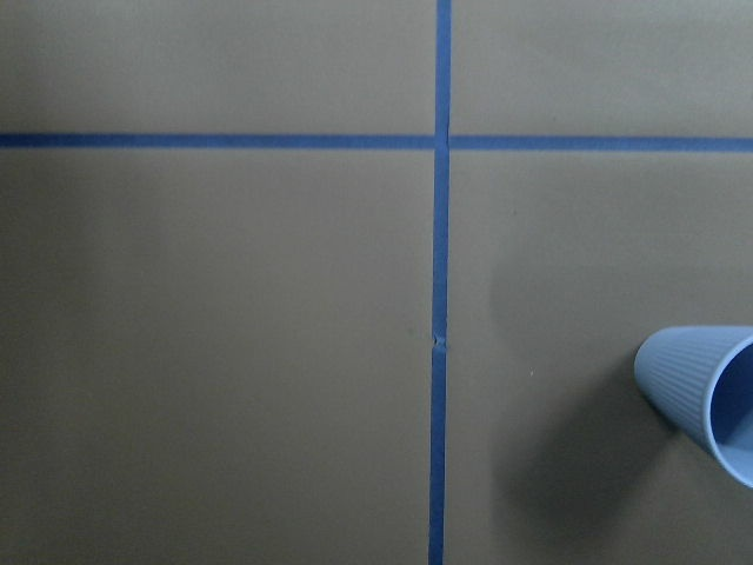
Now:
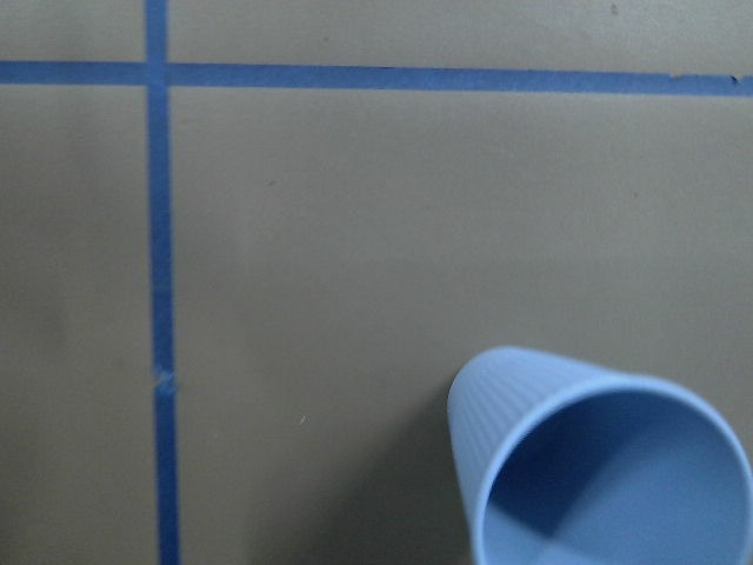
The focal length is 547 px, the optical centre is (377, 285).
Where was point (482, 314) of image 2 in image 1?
[659, 305]
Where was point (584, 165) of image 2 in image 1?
[733, 201]
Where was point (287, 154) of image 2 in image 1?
[526, 194]
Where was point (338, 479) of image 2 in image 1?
[553, 417]
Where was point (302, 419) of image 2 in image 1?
[530, 374]
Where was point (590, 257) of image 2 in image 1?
[737, 265]
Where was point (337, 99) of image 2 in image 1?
[560, 157]
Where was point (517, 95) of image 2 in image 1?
[685, 154]
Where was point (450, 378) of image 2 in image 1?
[636, 347]
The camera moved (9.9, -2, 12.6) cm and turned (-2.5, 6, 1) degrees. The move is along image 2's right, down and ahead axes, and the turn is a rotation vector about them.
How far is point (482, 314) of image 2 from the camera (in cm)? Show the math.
Same point in image 1: (659, 305)
Lens distortion: small
Without the rotation = (659, 305) rotated by (2.5, -6, -1) degrees = (590, 277)
Parallax in x = 590 - 482 = 108 px
Pixels from centre = 590 - 377 = 213 px
Depth = (focal length * move right - pixels from centre * move ahead) / parallax = (547 * 9.9 - 213 * 12.6) / 108 = (5415.3 - 2683.8) / 108 = 2731.5 / 108 = 25.3 cm
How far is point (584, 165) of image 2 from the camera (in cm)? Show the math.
Same point in image 1: (733, 201)
Lens distortion: small
Without the rotation = (733, 201) rotated by (2.5, -6, -1) degrees = (657, 177)
Parallax in x = 657 - 584 = 73 px
Pixels from centre = 657 - 377 = 280 px
Depth = (focal length * move right - pixels from centre * move ahead) / parallax = (547 * 9.9 - 280 * 12.6) / 73 = (5415.3 - 3528) / 73 = 1887.3 / 73 = 25.9 cm
